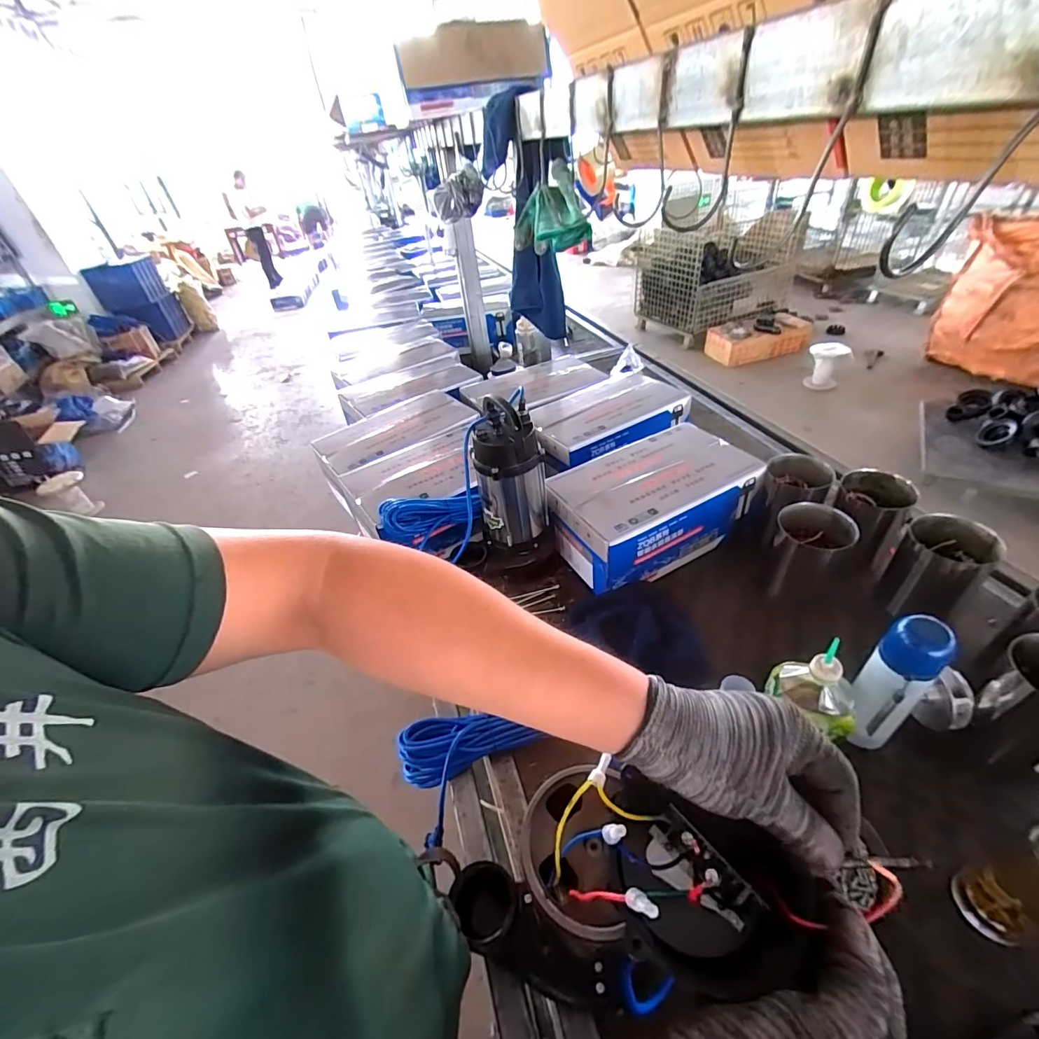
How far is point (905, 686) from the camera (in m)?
0.577
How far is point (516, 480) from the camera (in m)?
0.819
